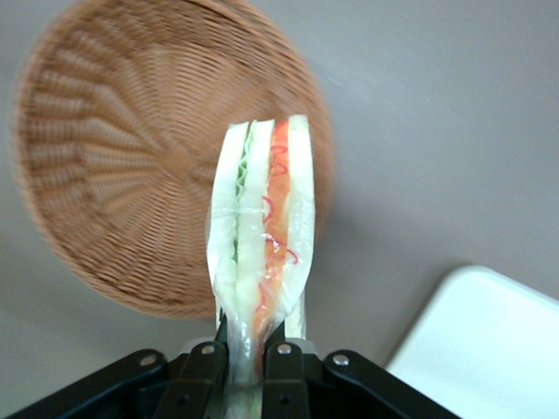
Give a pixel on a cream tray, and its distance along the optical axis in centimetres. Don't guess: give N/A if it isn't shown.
[489, 348], 35 cm
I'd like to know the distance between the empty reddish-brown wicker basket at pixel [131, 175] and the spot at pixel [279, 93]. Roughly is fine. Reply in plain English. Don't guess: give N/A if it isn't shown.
About 17 cm apart.
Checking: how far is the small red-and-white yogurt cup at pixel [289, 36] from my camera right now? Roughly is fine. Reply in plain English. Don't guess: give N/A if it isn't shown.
N/A
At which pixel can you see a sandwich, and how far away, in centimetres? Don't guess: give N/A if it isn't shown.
[262, 252], 14 cm
